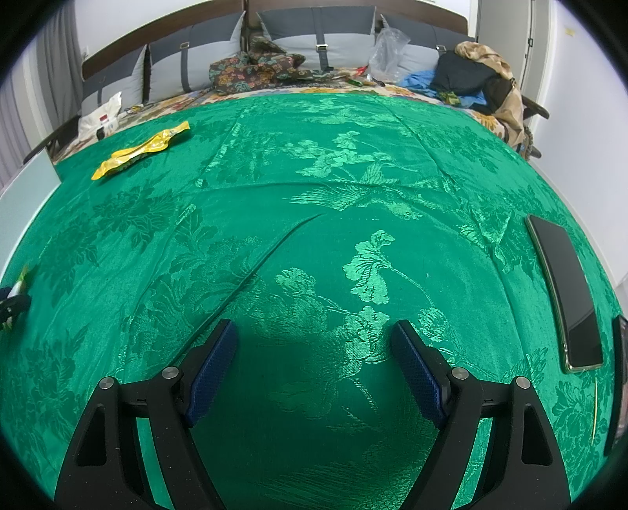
- Can you tell me whether pixel (278, 62) or pixel (137, 382) is closer to the camera?
A) pixel (278, 62)
B) pixel (137, 382)
- B
- Judging from the image, how far is pixel (356, 283) from pixel (135, 335)?
A) 13.9 cm
B) 6.4 cm
C) 2.9 cm
D) 1.3 cm
- A
- Find the distance between pixel (269, 215) and the camera.
A) 60.9 cm
B) 17.4 cm
C) 32.5 cm
- B
- between pixel (135, 335) and pixel (460, 224) which is further from camera
A) pixel (460, 224)
B) pixel (135, 335)
- A
- Would you say pixel (356, 283) sits under 10 cm away from the camera?
A) No
B) Yes
- A
- Let me know the depth of pixel (124, 226).
A) 36.4 cm
B) 157.5 cm
C) 75.7 cm
D) 17.5 cm
- D
